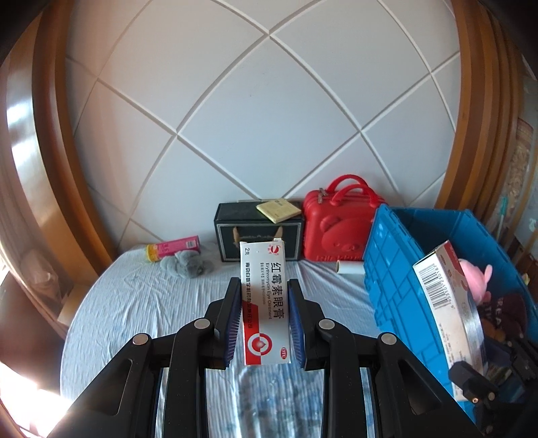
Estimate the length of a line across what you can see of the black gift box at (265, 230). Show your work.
True size ≈ 28.3 cm
Opposite edges: (215, 231), (303, 230)
Size in pixels = √((303 - 215)² + (231 - 230)²) = 88 px
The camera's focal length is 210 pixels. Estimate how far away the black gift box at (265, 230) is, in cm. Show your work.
Distance = focal length · true size / size in pixels = 210 · 28.3 / 88 = 67.5 cm
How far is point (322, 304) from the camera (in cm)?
59.9
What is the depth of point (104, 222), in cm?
73.0
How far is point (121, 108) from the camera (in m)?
0.494
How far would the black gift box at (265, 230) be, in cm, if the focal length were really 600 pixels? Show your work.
Distance = focal length · true size / size in pixels = 600 · 28.3 / 88 = 193.0 cm
